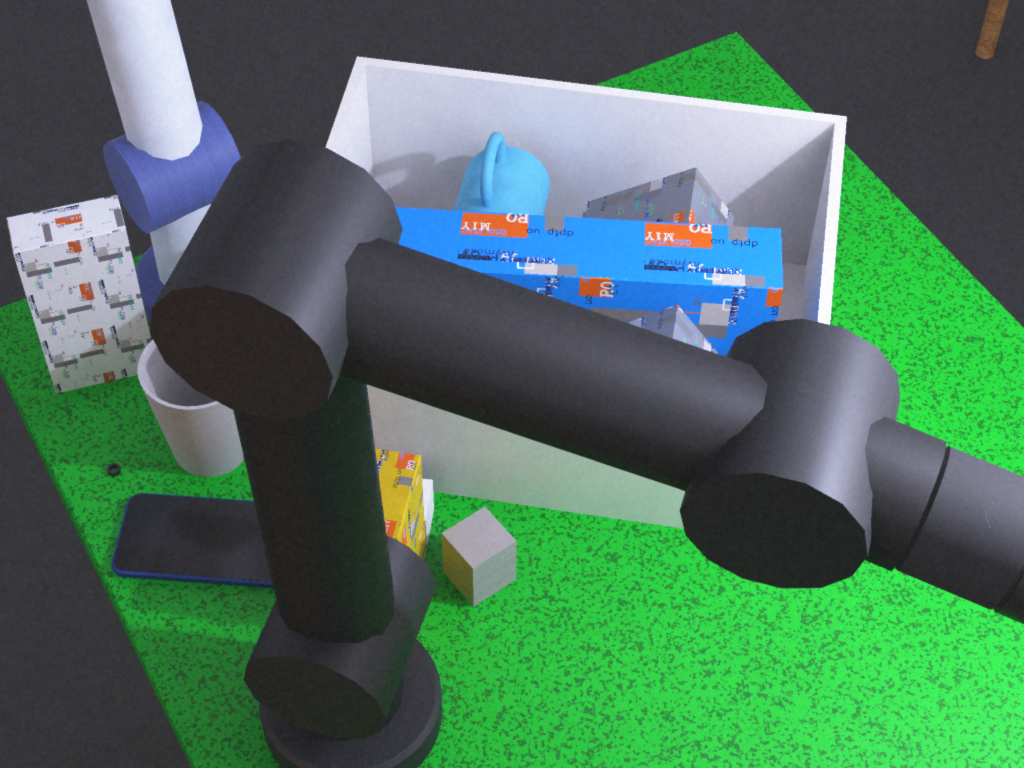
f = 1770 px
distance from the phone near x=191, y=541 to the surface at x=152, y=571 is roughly 0.04 m
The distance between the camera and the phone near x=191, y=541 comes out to 1.35 m.
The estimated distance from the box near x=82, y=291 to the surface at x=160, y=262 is 0.10 m.
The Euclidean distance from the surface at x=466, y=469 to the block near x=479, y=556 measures 0.09 m.
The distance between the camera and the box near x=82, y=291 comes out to 1.37 m.
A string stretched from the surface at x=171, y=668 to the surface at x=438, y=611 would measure 0.20 m.
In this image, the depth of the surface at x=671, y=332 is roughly 1.28 m.
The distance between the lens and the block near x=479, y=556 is 1.29 m.
